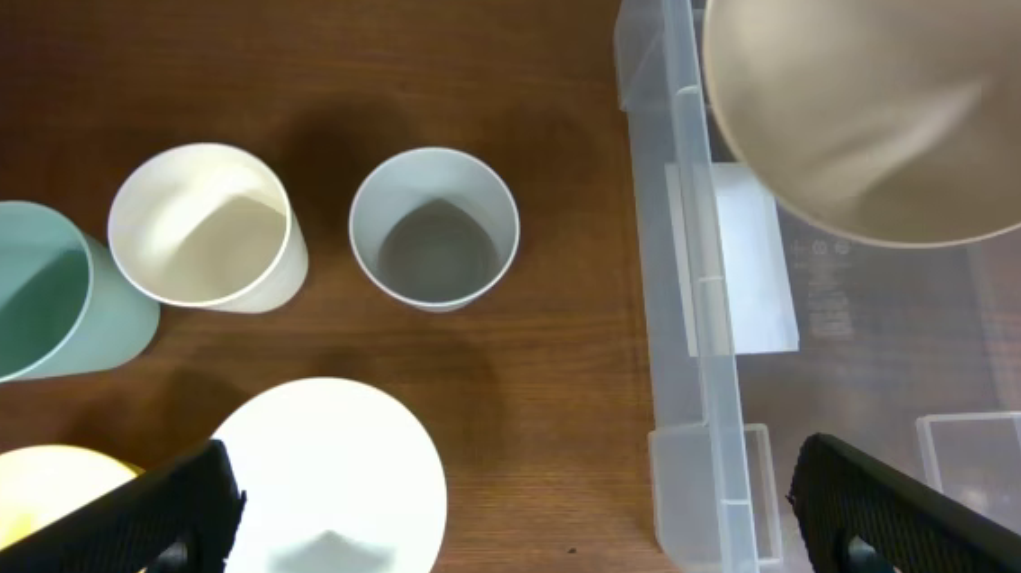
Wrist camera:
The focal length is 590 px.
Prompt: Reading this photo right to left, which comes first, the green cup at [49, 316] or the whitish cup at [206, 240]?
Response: the whitish cup

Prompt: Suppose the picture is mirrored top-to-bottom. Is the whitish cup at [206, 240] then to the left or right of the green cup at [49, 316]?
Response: right

